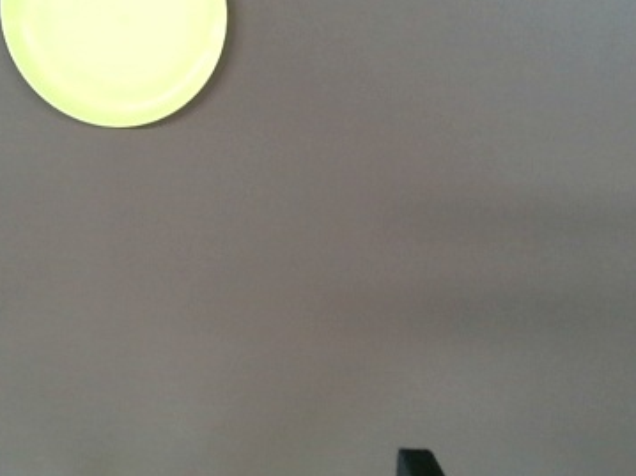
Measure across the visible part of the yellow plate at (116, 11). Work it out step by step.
Actual size ≈ 18.7 cm
Edge pixels: (0, 10), (227, 10)
Size in the image = 227 − 0 = 227 px
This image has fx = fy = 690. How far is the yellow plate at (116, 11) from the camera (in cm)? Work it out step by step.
Distance = focal length × actual size ÷ size in the image = 690 × 18.7 ÷ 227 = 56.8 cm
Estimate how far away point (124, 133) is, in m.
0.602
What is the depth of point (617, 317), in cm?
64.2
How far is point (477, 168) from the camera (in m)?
0.606
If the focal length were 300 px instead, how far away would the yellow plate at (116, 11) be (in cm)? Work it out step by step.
Distance = focal length × actual size ÷ size in the image = 300 × 18.7 ÷ 227 = 24.7 cm
